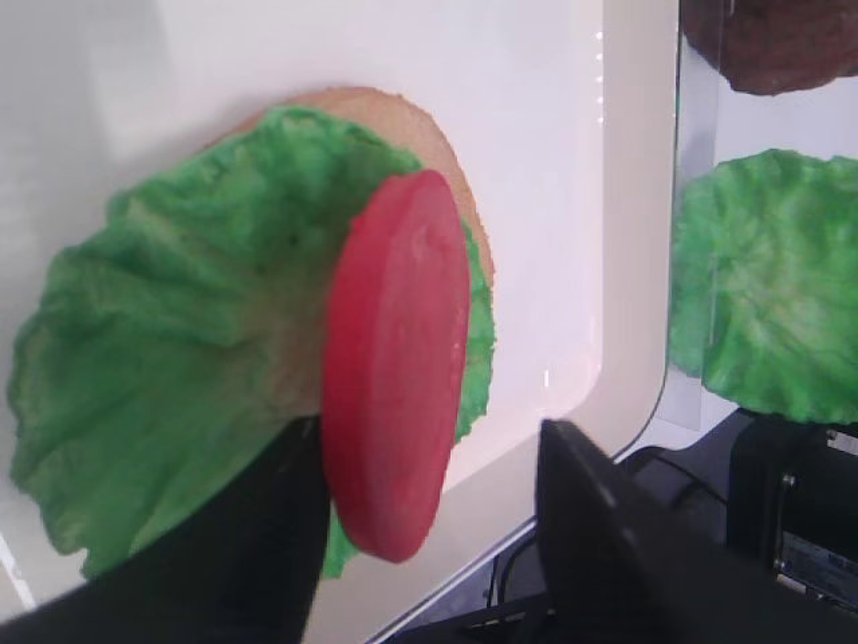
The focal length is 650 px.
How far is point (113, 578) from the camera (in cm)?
6.9
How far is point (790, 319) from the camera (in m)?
0.282
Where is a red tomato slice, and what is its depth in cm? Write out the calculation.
Location: (400, 291)
Opposite edges: (376, 555), (410, 175)
Apparent size = √((410 - 376)² + (555 - 175)²) = 382 px
Real size ≈ 7.1 cm
Distance = focal length × real size / apparent size = 650 × 7.1 / 382 = 12.1 cm
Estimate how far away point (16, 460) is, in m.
0.116
